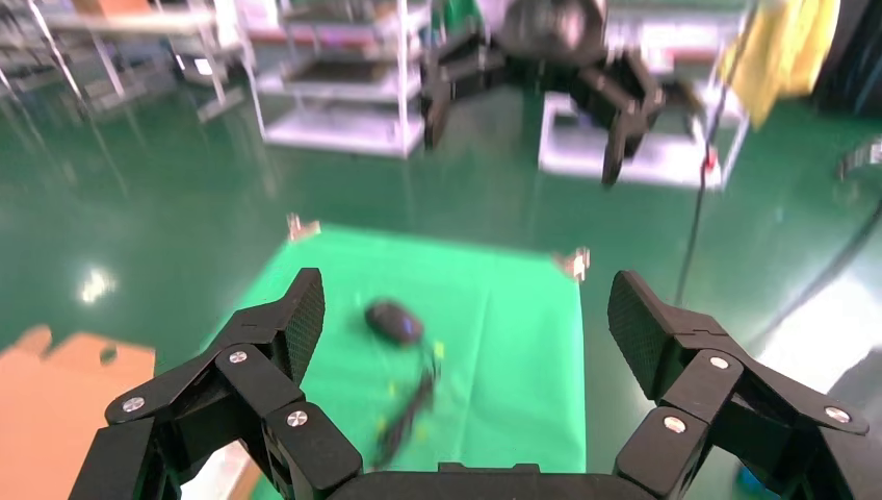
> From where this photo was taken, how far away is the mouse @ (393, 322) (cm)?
68.9 centimetres
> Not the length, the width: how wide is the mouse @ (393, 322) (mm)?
54 millimetres
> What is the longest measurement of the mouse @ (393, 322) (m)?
0.094 metres
